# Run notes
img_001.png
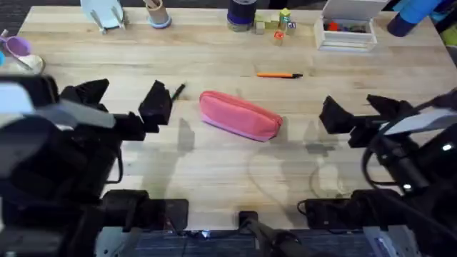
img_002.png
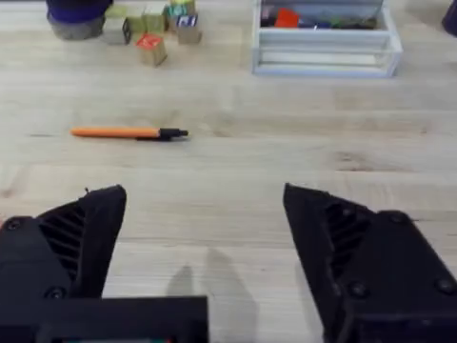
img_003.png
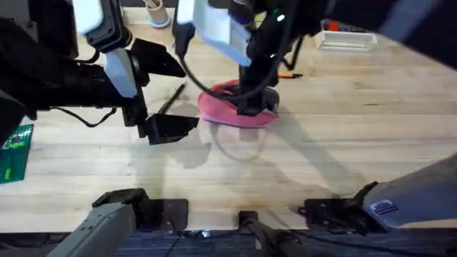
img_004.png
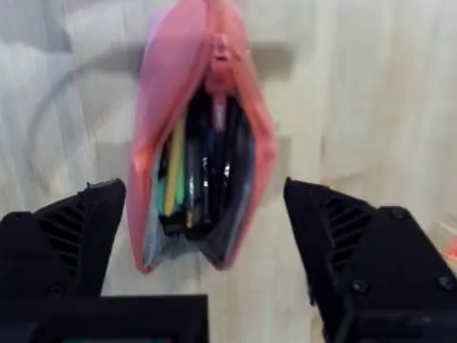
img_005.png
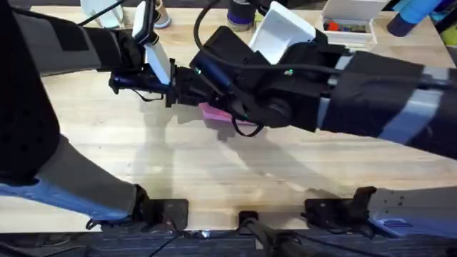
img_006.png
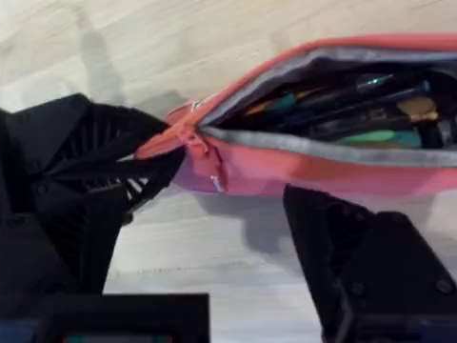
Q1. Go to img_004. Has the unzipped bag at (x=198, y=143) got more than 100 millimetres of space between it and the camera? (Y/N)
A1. Y

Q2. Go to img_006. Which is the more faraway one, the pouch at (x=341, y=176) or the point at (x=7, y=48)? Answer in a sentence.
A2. That would be the point at (x=7, y=48).

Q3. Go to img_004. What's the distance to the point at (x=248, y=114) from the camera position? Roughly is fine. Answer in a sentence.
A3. I'd say 231 millimetres.

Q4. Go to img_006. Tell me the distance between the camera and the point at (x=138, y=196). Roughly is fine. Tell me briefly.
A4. Looks like 223 millimetres.

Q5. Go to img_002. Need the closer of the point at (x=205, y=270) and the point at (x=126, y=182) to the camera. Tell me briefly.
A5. The point at (x=205, y=270).

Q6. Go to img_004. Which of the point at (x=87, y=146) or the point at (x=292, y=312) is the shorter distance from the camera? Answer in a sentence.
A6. The closer one is the point at (x=87, y=146).

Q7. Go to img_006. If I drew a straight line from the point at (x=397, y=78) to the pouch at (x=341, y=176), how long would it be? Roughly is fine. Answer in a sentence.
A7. I get 67 millimetres.

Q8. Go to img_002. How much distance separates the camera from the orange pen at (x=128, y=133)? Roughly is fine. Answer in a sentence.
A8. The camera is 406 millimetres from the orange pen at (x=128, y=133).

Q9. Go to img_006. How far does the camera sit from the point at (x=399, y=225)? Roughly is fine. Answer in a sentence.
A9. I'd estimate 137 millimetres.

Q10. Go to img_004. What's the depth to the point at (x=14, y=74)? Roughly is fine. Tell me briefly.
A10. 284 millimetres.

